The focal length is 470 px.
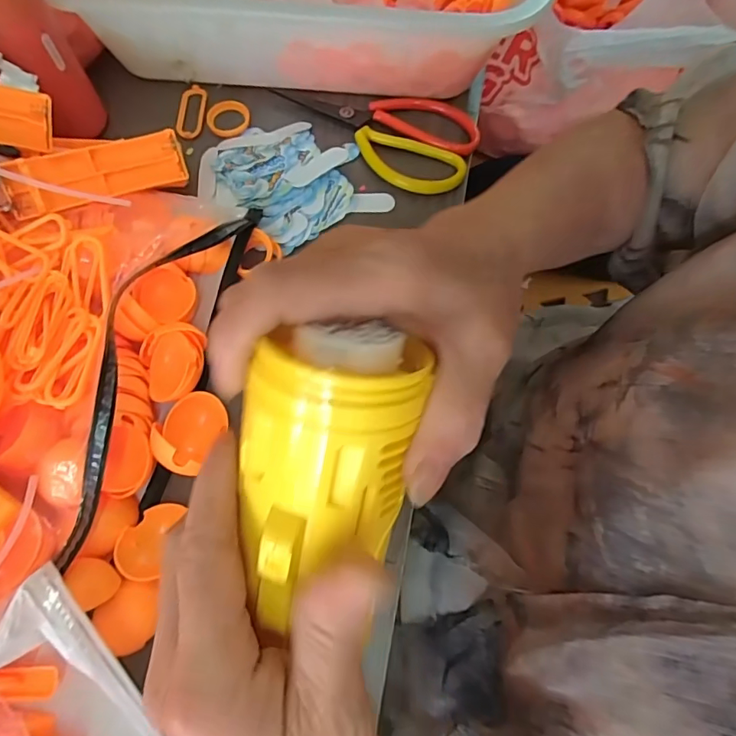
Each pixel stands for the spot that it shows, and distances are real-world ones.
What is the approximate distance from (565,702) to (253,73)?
448 mm

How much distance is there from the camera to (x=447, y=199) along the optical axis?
366 millimetres

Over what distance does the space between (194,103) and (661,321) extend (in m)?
0.39

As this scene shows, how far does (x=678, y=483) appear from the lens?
186 millimetres

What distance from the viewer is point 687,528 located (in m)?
0.18

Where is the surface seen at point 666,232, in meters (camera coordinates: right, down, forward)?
(0.176, -0.080, 0.289)

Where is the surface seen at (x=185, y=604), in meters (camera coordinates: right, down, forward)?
(-0.052, 0.067, 0.134)

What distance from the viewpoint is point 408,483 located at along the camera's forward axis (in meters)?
0.14

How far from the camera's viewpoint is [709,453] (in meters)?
0.18

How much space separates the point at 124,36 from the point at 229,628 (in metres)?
0.42

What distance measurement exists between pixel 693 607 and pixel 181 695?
16.5 cm

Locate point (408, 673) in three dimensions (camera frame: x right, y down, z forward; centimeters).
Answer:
(2.8, 21.8, 35.3)

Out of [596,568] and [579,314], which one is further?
[579,314]

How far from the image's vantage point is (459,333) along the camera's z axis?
15.2 cm

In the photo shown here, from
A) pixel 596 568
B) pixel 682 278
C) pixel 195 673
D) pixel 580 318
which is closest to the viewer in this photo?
pixel 195 673

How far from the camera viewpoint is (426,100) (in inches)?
15.18

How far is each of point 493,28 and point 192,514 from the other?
34.0cm

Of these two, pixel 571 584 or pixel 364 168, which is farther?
pixel 364 168

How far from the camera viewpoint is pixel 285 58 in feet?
1.16

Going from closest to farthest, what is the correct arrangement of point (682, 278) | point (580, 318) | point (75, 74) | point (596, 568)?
1. point (596, 568)
2. point (682, 278)
3. point (75, 74)
4. point (580, 318)

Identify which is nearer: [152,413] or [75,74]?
[152,413]

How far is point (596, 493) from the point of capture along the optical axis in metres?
0.22

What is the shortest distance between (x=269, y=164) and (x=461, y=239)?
0.777 feet
